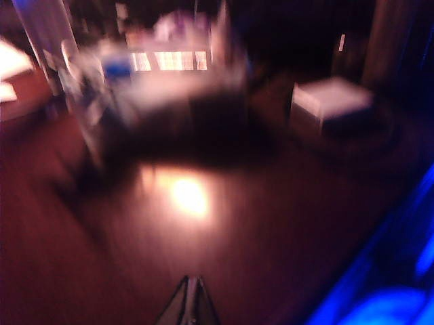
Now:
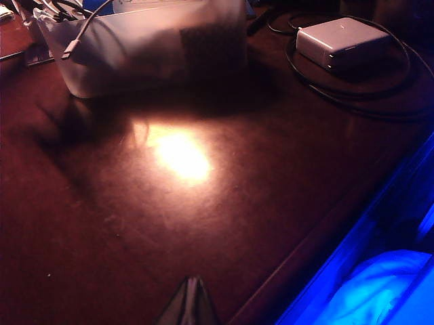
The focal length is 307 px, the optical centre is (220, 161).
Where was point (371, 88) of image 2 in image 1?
[359, 146]
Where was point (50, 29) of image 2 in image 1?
[74, 94]
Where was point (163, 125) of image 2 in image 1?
[170, 177]
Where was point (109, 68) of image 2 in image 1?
[124, 128]
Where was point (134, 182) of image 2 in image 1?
[141, 228]
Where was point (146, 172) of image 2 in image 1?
[153, 221]
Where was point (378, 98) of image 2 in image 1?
[365, 155]
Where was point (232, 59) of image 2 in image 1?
[234, 117]
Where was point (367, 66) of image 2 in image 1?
[356, 125]
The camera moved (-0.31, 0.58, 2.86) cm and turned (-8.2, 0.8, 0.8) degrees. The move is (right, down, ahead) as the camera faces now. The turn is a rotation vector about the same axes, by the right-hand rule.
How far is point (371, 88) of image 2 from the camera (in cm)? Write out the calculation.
Same point in image 1: (359, 146)
Lens distortion: small
With the camera's turn undone = (359, 146) rotated by (8.2, -0.8, -0.8) degrees = (356, 100)
Parallax in x = 356 - 371 = -15 px
Pixels from centre = 356 - 220 = 136 px
Depth = (focal length * move right - pixels from centre * move ahead) / parallax = (307 * (-0.31) - 136 * 2.86) / (-15) = (-95.17 - 388.96) / (-15) = -484.13 / (-15) = 32.3 cm
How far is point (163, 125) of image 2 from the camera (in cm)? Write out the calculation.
Same point in image 1: (170, 177)
Lens distortion: small
With the camera's turn undone = (170, 177) rotated by (8.2, -0.8, -0.8) degrees = (165, 134)
Parallax in y = 134 - 125 = 9 px, too small to triangulate
Estimated depth: about 30.6 cm
